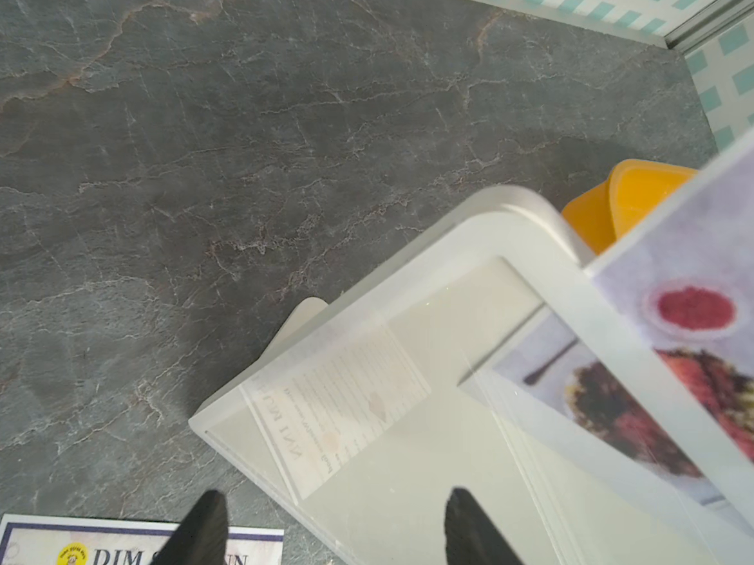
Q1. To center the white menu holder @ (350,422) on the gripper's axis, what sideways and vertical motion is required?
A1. Right 0.7 cm / down 3.2 cm.

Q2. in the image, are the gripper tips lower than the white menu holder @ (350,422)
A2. Yes.

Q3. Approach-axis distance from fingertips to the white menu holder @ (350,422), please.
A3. ~5.7 cm.

